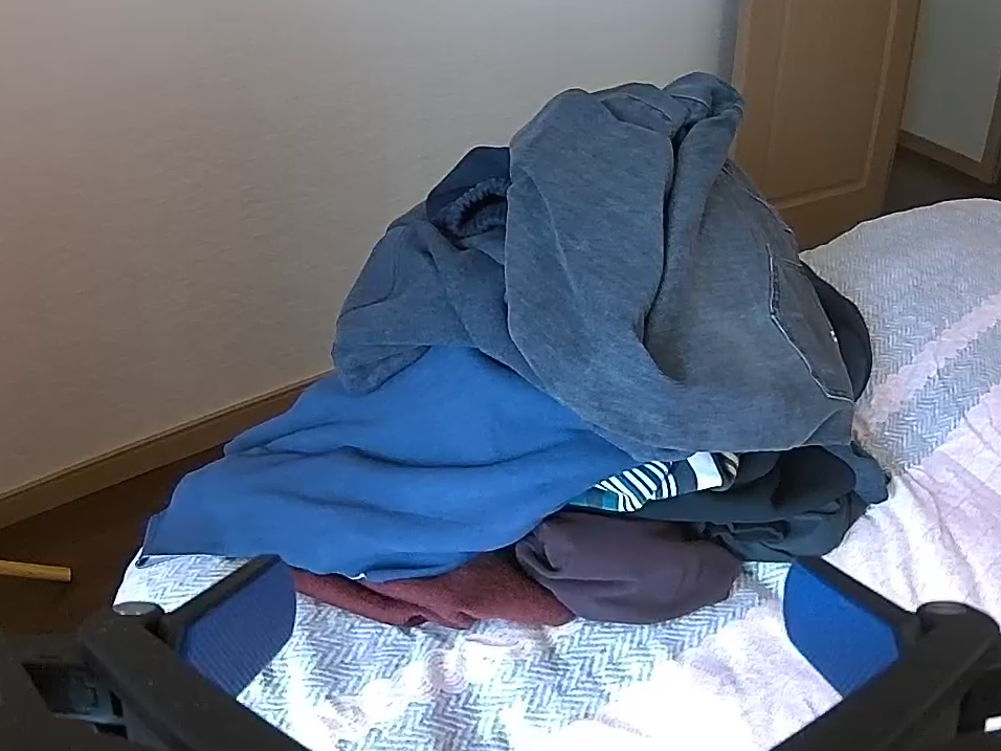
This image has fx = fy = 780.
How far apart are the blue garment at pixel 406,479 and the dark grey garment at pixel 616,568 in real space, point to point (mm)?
It's about 175 millimetres.
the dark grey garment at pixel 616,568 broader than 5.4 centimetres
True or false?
true
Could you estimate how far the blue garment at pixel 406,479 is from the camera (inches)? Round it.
23 inches from the camera.
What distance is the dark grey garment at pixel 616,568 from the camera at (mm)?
587 millimetres, roughly.
